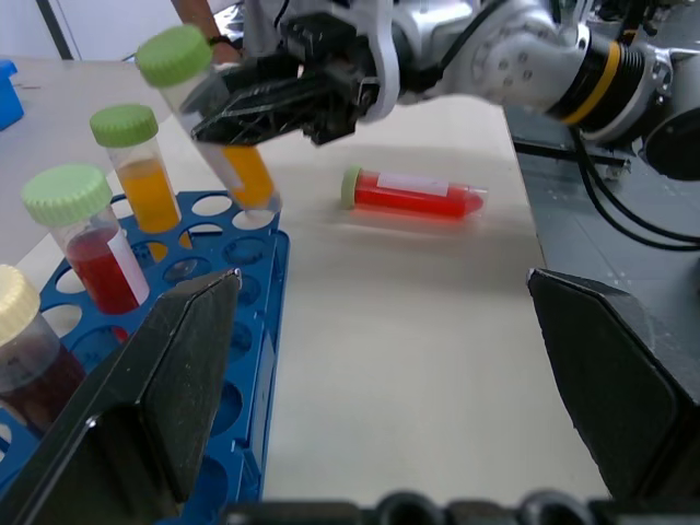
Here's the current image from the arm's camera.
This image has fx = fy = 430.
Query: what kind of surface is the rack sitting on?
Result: A pale, smooth tabletop
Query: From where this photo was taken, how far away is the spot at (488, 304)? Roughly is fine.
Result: Maybe 0.28 m.
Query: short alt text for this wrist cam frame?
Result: Robot arm handling capped sample tubes
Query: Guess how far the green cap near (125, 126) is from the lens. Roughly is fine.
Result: Somewhere near 0.23 m.
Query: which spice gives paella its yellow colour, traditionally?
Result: Saffron
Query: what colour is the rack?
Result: Blue
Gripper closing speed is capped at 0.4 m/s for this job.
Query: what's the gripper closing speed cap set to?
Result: The gripper closing speed is capped at 0.4 m/s.
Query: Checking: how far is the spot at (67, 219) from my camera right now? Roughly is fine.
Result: 0.18 m or so.
